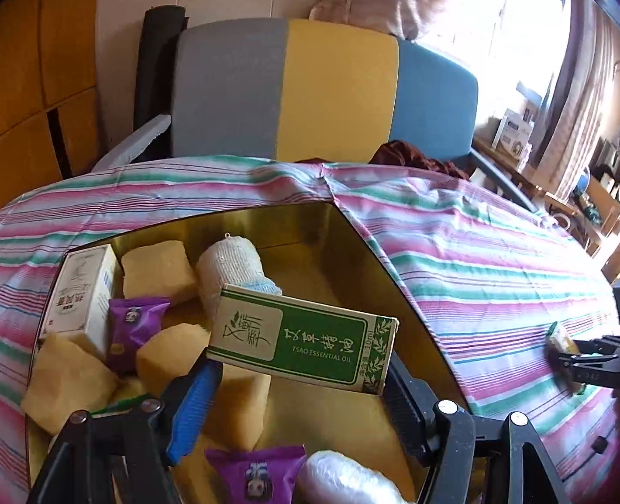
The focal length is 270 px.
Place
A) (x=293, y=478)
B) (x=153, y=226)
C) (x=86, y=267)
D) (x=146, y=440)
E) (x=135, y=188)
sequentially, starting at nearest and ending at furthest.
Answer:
(x=146, y=440) → (x=293, y=478) → (x=86, y=267) → (x=153, y=226) → (x=135, y=188)

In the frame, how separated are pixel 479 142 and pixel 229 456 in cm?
142.9

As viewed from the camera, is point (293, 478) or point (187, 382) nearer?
point (187, 382)

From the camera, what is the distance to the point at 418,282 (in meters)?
0.269

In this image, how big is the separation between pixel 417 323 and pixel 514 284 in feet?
0.892

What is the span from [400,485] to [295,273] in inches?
8.22

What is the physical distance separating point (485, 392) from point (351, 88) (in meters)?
0.888

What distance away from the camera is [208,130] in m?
0.801

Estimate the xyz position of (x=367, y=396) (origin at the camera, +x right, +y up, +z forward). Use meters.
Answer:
(0.045, -0.106, 0.176)

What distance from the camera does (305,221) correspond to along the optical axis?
26.8 cm

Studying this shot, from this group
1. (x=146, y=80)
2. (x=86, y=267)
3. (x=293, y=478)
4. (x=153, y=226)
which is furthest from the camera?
(x=146, y=80)

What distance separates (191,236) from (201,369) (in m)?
0.175

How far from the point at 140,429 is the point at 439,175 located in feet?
1.842

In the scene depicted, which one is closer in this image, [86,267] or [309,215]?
[86,267]

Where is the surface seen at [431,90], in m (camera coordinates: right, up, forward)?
(0.442, 0.599, 0.776)

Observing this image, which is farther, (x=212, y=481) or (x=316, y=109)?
(x=316, y=109)

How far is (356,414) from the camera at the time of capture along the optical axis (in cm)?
16.5

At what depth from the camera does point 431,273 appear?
0.282m

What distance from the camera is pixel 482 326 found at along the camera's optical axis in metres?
0.241

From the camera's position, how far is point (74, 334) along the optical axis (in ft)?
0.401

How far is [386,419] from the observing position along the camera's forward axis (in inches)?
6.42

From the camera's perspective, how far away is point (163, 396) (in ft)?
0.226

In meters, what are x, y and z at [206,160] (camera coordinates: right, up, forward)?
(-0.162, 0.149, 0.389)
